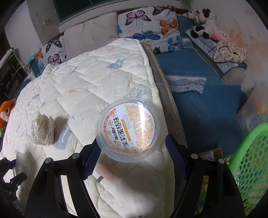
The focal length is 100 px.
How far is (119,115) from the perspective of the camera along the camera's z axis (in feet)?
0.370

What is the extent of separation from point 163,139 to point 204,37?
1010mm

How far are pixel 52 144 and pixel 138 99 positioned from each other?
0.168 metres

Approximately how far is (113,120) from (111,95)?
0.242 ft

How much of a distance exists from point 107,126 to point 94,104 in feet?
0.256

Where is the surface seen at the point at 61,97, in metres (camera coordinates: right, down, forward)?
(-0.174, -0.025, 0.198)

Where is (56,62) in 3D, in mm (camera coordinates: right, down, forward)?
(-839, -489, 794)

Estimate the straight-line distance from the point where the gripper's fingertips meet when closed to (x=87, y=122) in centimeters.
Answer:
7.8

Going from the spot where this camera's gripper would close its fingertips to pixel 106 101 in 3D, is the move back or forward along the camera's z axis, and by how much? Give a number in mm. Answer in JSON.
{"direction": "forward", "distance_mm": 38}

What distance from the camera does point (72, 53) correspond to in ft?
2.562

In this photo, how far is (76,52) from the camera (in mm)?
771

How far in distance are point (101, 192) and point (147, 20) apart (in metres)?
1.008

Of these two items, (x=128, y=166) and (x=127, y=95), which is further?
(x=127, y=95)

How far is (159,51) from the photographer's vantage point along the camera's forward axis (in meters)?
0.797

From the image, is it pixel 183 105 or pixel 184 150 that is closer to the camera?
pixel 184 150

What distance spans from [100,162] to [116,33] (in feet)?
3.109

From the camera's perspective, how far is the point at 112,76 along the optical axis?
202mm

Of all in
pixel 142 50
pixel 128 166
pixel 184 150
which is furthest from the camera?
pixel 142 50

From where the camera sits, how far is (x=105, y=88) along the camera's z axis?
0.186 m

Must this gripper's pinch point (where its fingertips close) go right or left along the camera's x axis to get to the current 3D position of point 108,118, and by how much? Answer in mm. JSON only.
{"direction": "left", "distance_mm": 30}

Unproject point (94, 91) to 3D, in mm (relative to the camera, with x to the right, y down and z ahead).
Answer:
(-78, -32, 187)

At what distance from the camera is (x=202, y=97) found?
0.488 metres

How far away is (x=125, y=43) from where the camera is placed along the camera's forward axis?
29.4cm

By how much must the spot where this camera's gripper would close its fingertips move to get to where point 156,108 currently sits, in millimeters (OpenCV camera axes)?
(29, -36, 12)

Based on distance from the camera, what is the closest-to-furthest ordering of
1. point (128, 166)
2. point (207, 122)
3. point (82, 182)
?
1. point (82, 182)
2. point (128, 166)
3. point (207, 122)

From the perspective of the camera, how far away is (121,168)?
0.106m
